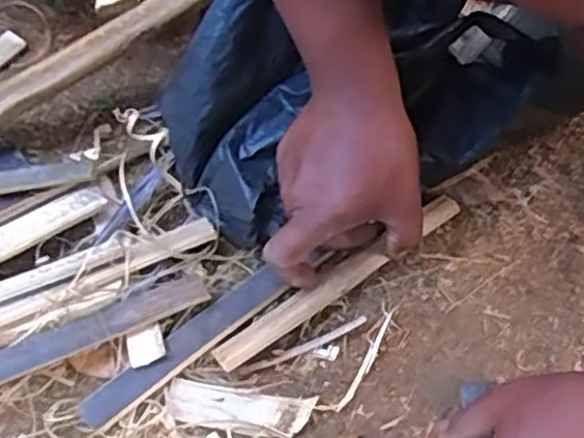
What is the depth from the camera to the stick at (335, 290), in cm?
49.4
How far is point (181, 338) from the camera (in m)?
0.462
